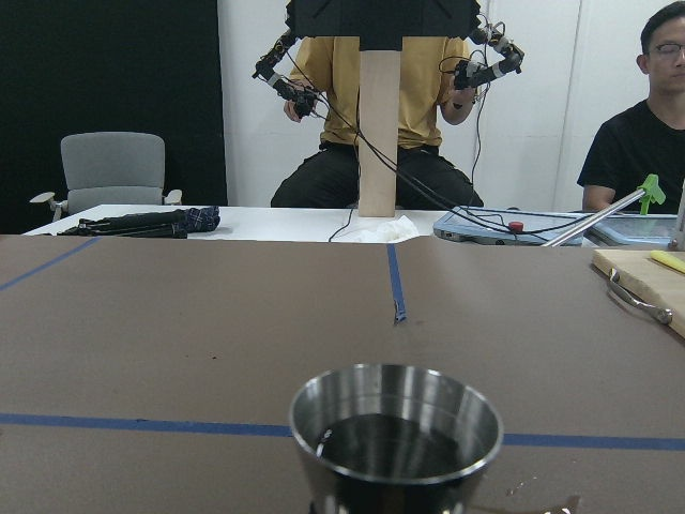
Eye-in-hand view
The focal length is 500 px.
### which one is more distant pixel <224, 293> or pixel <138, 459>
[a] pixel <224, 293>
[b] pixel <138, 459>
a

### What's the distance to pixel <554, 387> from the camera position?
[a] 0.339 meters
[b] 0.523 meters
a

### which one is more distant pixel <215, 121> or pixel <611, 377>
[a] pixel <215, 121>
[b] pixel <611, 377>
a

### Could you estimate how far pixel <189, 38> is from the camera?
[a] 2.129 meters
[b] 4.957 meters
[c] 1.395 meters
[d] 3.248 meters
a

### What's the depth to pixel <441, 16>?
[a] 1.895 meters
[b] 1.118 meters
b

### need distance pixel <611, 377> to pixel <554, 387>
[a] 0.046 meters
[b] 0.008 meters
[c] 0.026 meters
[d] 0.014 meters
a

